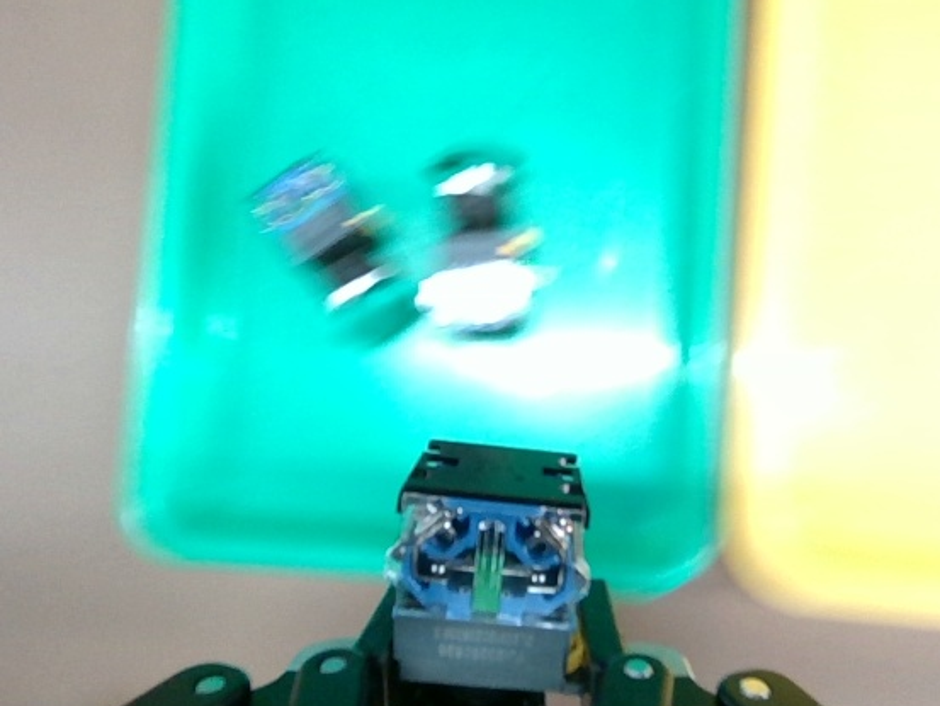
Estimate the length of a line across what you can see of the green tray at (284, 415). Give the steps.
True size ≈ 25.3 cm
Edges: (145, 252), (726, 282)
Size in pixels = √((726 − 145)² + (282 − 252)²) = 582 px
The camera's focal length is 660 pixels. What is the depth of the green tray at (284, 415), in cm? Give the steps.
Depth = focal length × true size ÷ size in pixels = 660 × 25.3 ÷ 582 = 28.7 cm
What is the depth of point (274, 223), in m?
0.282
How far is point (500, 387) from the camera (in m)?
0.302
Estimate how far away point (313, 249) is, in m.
0.280
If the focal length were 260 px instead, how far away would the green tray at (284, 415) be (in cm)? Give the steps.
Depth = focal length × true size ÷ size in pixels = 260 × 25.3 ÷ 582 = 11.3 cm
